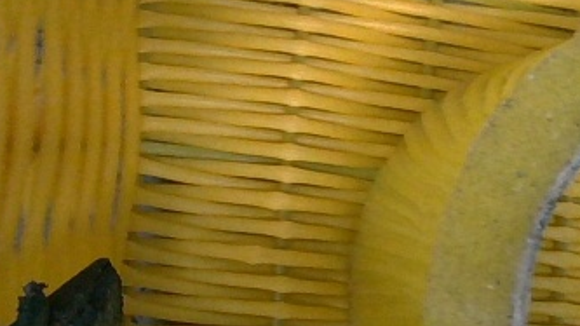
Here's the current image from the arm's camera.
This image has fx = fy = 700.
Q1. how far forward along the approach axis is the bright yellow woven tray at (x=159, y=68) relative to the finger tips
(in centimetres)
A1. Estimated 5.9 centimetres.

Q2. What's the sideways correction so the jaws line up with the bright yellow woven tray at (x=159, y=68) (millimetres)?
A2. Close to 49 millimetres left.

